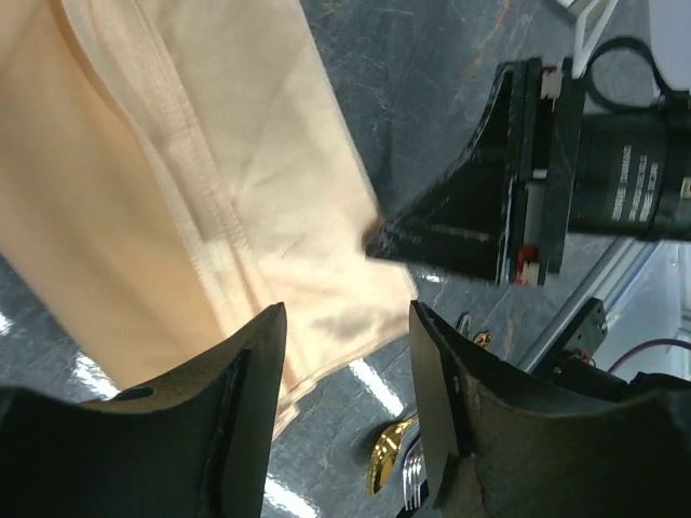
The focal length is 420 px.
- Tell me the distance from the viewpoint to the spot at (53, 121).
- 6.3 inches.
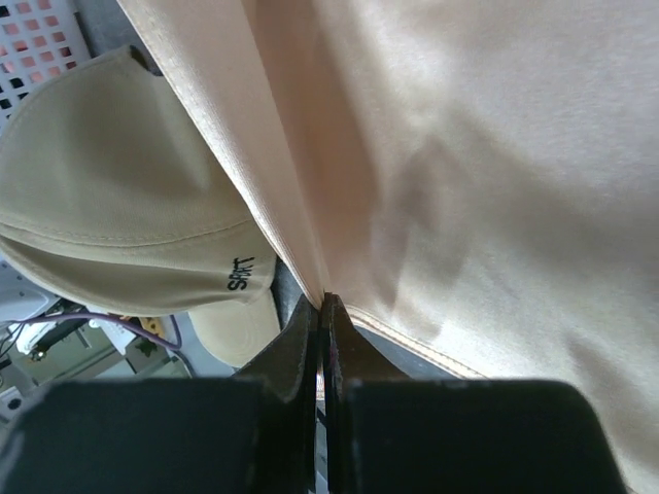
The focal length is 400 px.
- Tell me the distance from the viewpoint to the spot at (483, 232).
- 4.6 inches.
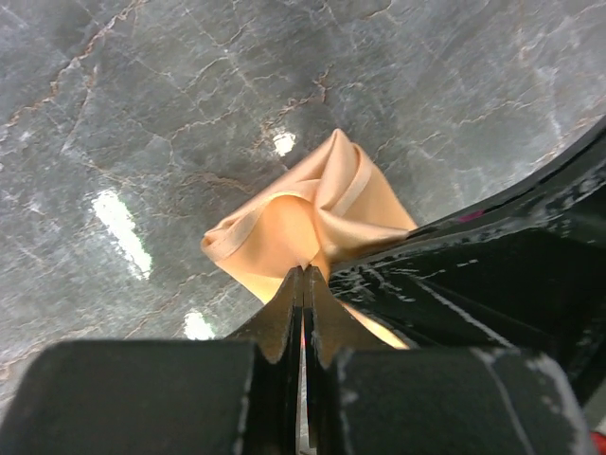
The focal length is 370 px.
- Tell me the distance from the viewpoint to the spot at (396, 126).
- 7.1 inches.
